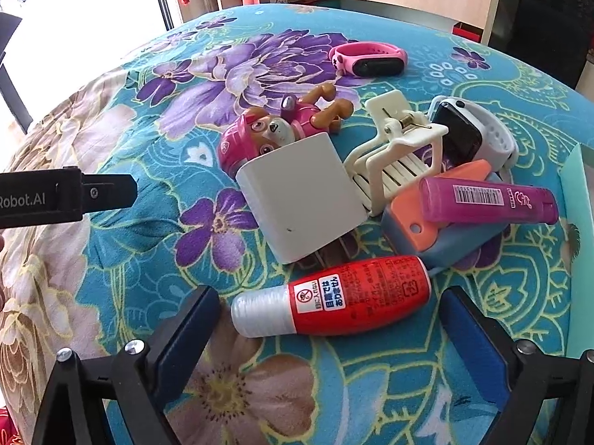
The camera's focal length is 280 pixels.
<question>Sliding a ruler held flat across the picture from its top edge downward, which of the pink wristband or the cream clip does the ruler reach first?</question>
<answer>the pink wristband</answer>
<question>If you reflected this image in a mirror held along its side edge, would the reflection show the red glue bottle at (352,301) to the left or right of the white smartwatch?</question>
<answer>right</answer>
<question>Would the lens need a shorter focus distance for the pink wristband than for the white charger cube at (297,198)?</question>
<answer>no</answer>
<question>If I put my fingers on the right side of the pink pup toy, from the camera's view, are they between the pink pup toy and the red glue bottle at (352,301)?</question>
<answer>yes</answer>
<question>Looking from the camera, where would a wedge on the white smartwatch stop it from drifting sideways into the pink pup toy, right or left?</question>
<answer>left</answer>
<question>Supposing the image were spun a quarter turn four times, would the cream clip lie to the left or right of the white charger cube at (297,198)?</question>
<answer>right</answer>
